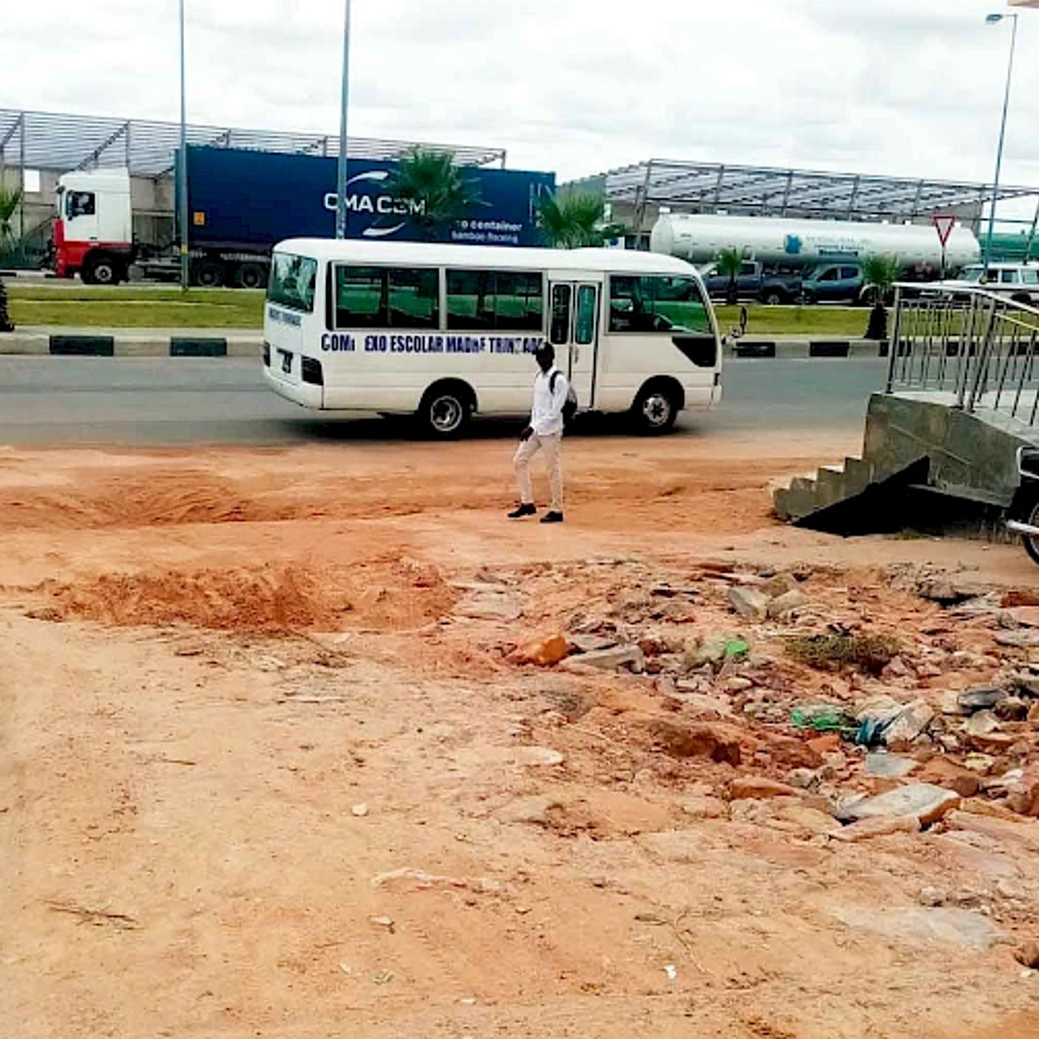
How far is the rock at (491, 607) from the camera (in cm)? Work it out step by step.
Opposite edges: (453, 607), (521, 613)
True span ≈ 36.7 cm
Span in the image = √((521 - 453)² + (613 - 607)²) = 68 px
Focal length ≈ 1350 px
Depth = focal length × true span / span in the image = 1350 × 36.7 / 68 = 728.6 cm
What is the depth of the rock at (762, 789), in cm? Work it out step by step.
Opposite edges: (727, 790), (798, 790)
True span ≈ 25.0 cm
Span in the image = 798 - 727 = 71 px
Depth = focal length × true span / span in the image = 1350 × 25.0 / 71 = 475.4 cm
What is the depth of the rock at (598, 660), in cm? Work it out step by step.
Opposite edges: (562, 662), (642, 664)
True span ≈ 37.5 cm
Span in the image = √((642 - 562)² + (664 - 662)²) = 80 px
Depth = focal length × true span / span in the image = 1350 × 37.5 / 80 = 632.8 cm
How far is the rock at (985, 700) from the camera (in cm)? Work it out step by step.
Opposite edges: (957, 702), (1007, 693)
True span ≈ 21.5 cm
Span in the image = √((1007 - 957)² + (702 - 693)²) = 51 px
Depth = focal length × true span / span in the image = 1350 × 21.5 / 51 = 569.1 cm
